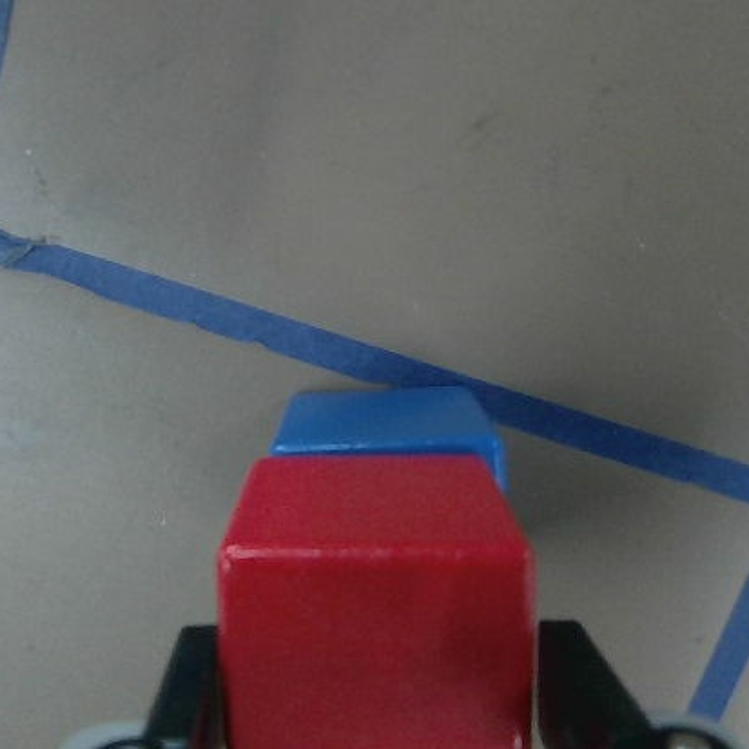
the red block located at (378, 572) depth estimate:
0.13 m
